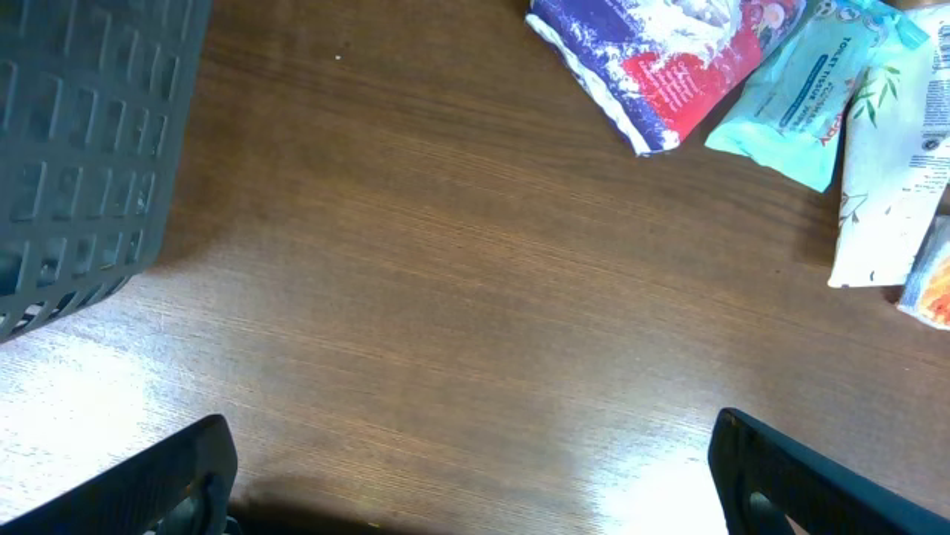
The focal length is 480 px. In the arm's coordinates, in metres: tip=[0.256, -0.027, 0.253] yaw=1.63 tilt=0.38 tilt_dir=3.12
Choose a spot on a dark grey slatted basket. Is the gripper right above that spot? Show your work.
Dark grey slatted basket: at (97, 54)
Where the gripper would land: (463, 284)
Gap right in the image ≈ -0.178 m
Gap up in the image ≈ 0.123 m
Image right, in the arm's axes = (cos(yaw), sin(yaw)) = (cos(1.63), sin(1.63)) = (-0.059, 0.998)
Image up, in the arm's axes = (-sin(yaw), cos(yaw)) = (-0.998, -0.059)
Move = gap right × image right + gap up × image up = -0.178 × (-0.059, 0.998) + 0.123 × (-0.998, -0.059) = (-0.112, -0.185) m
Goal = tip + move = (0.256, -0.027) + (-0.112, -0.185) = (0.144, -0.212) m
Length of the move = √((-0.112)² + (-0.185)²) = 0.216 m
Lined up (within 0.02 m)? 0.216 ≥ 0.02, so no
